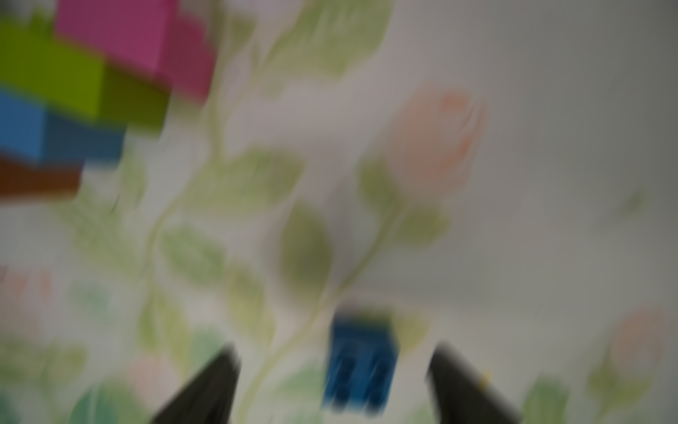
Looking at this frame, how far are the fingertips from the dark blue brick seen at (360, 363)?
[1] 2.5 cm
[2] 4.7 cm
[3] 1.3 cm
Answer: 1
